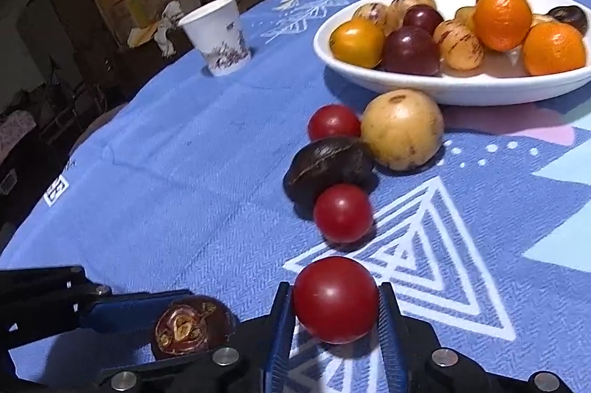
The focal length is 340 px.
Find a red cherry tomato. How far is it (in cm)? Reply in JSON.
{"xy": [335, 294], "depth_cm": 11.0}
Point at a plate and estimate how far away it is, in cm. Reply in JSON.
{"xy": [503, 81], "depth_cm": 15.7}
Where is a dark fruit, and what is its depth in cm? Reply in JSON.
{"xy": [410, 50], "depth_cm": 20.2}
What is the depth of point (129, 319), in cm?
13.2
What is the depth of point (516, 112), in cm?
19.2
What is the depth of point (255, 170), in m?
0.223
